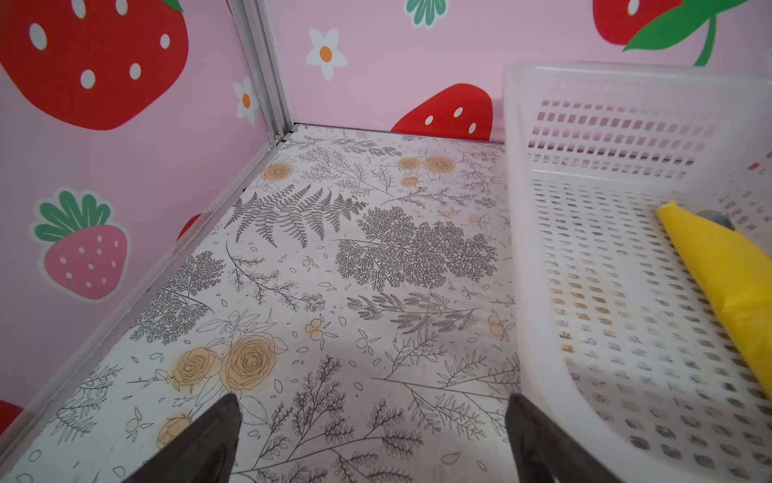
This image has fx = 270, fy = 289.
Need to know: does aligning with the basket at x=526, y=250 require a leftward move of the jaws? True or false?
false

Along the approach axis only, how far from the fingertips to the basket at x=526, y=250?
4.3 cm

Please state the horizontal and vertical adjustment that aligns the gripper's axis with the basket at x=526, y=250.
6.7 cm right, 3.6 cm up

